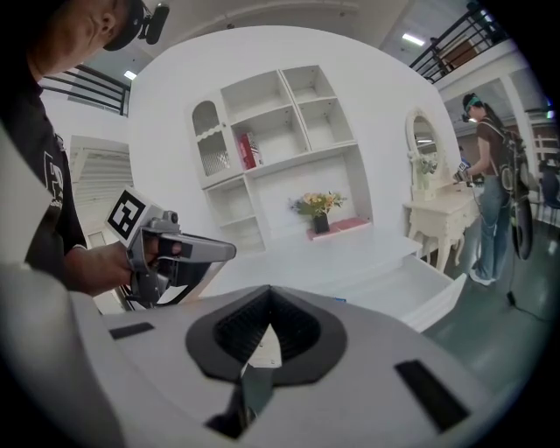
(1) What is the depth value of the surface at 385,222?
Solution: 954 mm
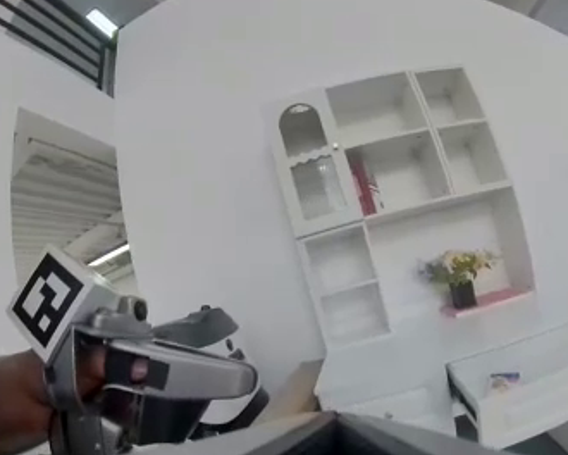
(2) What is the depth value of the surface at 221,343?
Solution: 974 mm
